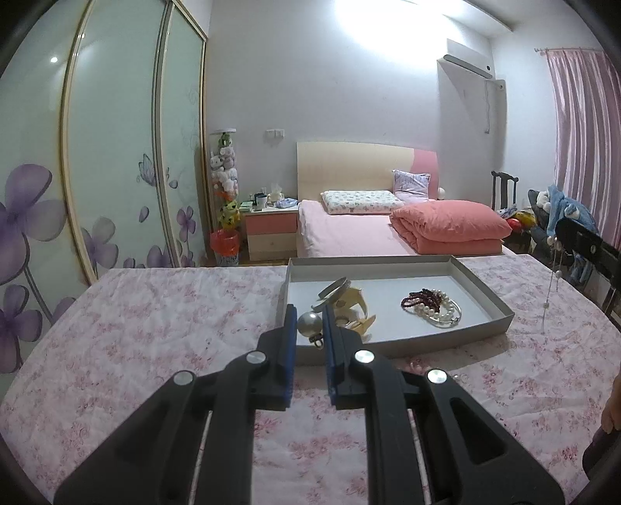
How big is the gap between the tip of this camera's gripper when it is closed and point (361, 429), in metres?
0.136

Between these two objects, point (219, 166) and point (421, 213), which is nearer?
point (421, 213)

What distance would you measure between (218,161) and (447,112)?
2423 mm

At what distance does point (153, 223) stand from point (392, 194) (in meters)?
1.909

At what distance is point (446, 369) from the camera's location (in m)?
0.218

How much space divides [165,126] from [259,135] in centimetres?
94.1

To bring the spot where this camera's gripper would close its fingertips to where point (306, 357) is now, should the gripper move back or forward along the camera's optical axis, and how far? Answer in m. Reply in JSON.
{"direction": "forward", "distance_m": 0.103}

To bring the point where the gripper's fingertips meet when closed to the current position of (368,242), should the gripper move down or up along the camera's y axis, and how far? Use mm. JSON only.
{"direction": "up", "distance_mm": 95}

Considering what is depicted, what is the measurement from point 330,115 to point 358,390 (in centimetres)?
231.0

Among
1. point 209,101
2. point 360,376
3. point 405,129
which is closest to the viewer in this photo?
point 360,376

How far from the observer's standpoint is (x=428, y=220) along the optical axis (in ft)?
3.698

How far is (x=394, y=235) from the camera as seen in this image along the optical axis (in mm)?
1460

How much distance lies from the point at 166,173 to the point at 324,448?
1612 millimetres

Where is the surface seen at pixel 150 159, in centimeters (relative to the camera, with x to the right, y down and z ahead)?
(-94.9, -55.7, 110.3)

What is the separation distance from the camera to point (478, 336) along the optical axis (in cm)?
24.3

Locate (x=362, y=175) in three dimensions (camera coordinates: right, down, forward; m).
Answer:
(0.492, -0.735, 2.122)

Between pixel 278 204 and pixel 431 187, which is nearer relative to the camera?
pixel 278 204

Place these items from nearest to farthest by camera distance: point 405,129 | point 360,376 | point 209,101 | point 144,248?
point 360,376 → point 144,248 → point 209,101 → point 405,129

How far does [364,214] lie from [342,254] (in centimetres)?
74.4

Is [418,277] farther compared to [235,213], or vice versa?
[235,213]

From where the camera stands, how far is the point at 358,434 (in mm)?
162

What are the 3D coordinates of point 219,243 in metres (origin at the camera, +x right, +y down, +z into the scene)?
(-0.743, -0.082, 1.867)

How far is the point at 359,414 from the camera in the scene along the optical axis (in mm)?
183

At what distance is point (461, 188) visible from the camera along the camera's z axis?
91.04 inches

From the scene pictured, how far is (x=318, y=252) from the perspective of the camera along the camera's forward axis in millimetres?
1236

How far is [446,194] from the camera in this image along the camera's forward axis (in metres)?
2.328

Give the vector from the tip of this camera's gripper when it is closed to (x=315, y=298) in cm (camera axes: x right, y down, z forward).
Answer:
(0.9, 3.4, 22.8)
